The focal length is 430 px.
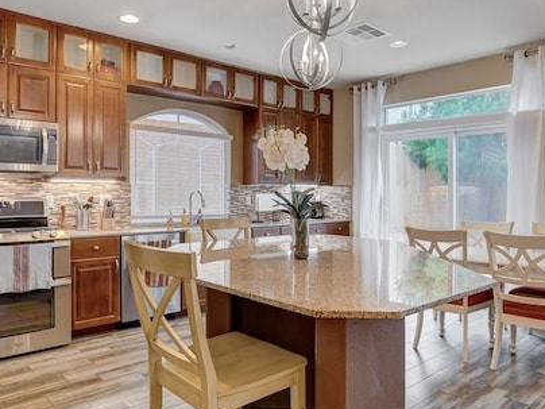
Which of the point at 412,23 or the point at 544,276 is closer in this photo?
the point at 544,276

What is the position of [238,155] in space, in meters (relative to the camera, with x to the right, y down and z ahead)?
(-0.44, -0.62, 5.49)

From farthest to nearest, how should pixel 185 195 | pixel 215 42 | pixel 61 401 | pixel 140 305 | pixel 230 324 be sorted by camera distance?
pixel 185 195, pixel 215 42, pixel 61 401, pixel 230 324, pixel 140 305

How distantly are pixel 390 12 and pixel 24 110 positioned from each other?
122 inches

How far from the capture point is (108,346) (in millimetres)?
3521

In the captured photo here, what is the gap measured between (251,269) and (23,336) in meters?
2.42

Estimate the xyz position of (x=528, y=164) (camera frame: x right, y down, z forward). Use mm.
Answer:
(2528, -404, 4357)

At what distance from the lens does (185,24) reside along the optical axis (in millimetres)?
3729

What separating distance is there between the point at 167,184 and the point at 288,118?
1.81m

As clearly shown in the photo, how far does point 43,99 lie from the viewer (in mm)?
3601

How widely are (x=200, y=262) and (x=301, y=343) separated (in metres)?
0.60

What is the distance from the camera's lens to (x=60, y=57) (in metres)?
3.67

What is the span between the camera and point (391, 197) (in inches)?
227

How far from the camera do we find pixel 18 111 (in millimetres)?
3473

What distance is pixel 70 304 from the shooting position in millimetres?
3554

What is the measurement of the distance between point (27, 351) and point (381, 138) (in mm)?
4562

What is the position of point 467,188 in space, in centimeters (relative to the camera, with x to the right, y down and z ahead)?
(225, -19, 507)

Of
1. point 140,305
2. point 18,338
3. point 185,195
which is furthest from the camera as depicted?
point 185,195

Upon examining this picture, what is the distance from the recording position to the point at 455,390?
2780 mm

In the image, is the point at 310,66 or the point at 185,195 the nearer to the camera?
the point at 310,66

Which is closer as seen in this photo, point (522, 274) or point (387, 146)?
point (522, 274)

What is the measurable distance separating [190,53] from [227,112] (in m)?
1.03

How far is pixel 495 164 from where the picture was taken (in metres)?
4.82
